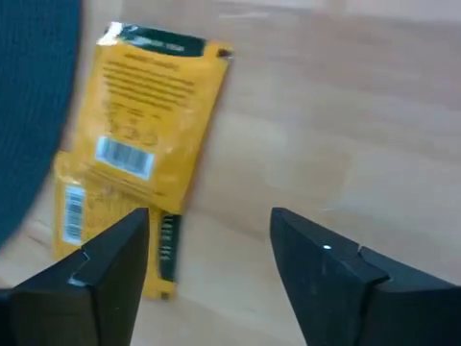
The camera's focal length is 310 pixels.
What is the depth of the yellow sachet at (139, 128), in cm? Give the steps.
Physical size ≈ 7.4 cm
Edges: (120, 189), (169, 33)
Size in pixels = √((169 − 120)² + (189 − 33)²) = 164 px
Depth = focal length × physical size ÷ size in pixels = 310 × 7.4 ÷ 164 = 14.0 cm
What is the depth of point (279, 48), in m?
0.121
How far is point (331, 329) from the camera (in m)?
0.072
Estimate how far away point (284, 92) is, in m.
0.122
